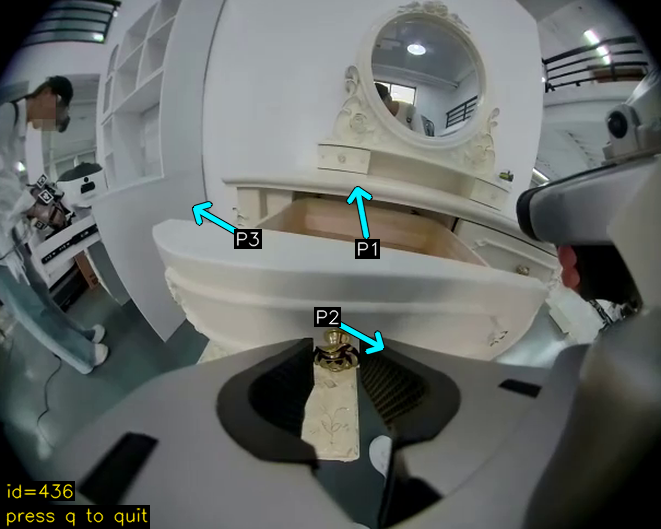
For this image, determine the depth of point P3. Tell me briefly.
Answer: Around 28.3 in.
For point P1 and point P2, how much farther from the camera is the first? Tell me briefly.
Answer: 6.6 in, approximately.
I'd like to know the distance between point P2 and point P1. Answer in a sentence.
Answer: I'd say 9.3 in.
